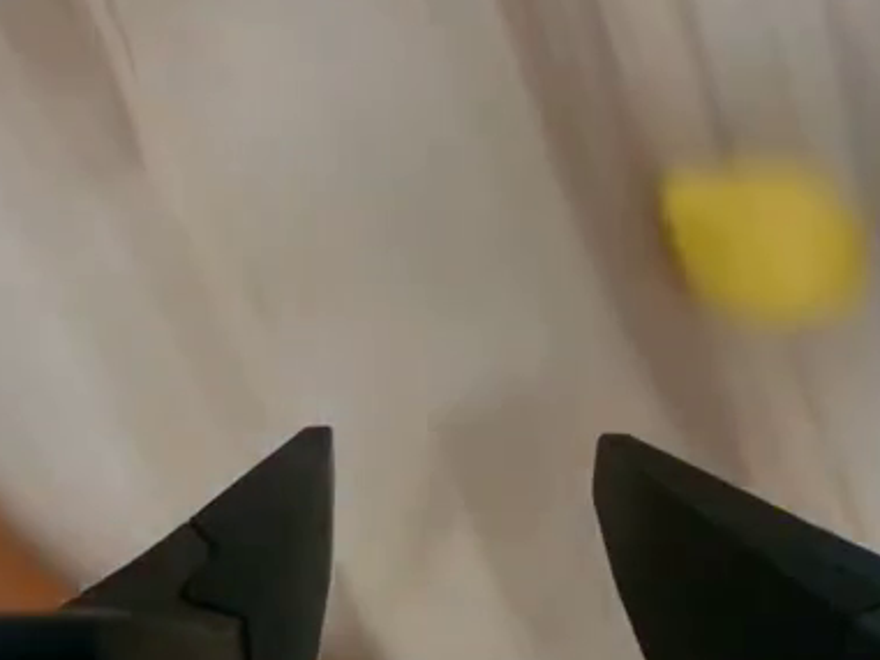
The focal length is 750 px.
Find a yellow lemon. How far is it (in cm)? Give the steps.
Position in the image: (767, 238)
Opposite edges: (673, 243), (864, 243)
Apparent size = 864 - 673 = 191 px
Actual size ≈ 5.0 cm
Depth = focal length · actual size / apparent size = 750 · 5.0 / 191 = 19.6 cm
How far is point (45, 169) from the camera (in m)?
0.219
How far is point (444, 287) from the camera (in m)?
0.232
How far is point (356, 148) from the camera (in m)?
0.222
